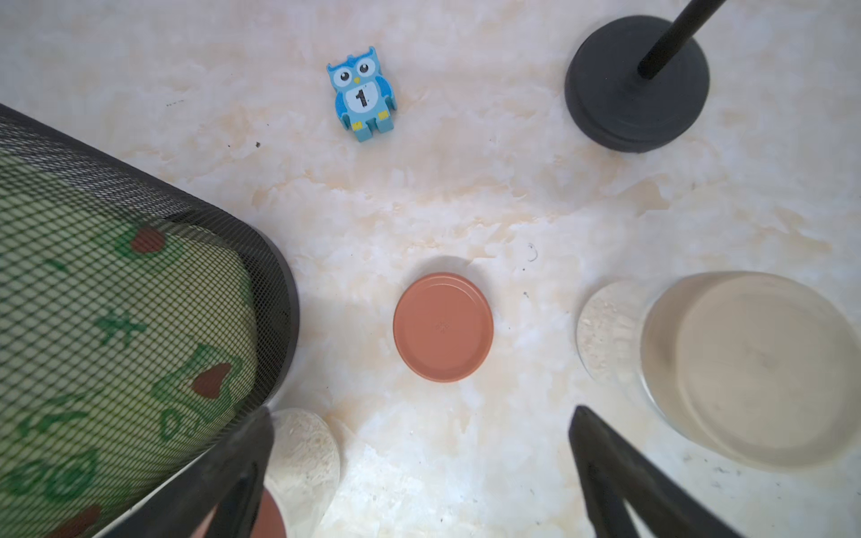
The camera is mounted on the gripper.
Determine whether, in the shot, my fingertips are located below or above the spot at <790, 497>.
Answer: Above
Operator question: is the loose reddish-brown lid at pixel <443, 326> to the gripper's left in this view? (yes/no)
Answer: No
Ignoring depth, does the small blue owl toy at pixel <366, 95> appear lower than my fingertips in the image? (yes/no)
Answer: No
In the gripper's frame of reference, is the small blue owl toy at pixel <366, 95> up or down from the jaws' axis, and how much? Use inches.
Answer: 3.5 in up
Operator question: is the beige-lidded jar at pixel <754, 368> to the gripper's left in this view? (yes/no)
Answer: No
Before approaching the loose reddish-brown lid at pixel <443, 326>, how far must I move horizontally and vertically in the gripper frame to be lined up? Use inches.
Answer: 0.6 in right / 2.5 in down
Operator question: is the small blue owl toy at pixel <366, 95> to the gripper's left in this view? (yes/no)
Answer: Yes
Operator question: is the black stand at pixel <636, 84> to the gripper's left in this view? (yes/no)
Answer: No
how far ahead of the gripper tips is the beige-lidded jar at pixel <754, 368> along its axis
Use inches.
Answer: 1.4 in
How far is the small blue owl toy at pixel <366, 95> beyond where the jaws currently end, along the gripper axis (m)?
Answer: 0.234 m
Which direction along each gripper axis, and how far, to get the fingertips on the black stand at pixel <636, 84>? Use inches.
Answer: 7.1 in right / 3.8 in up / 8.9 in forward
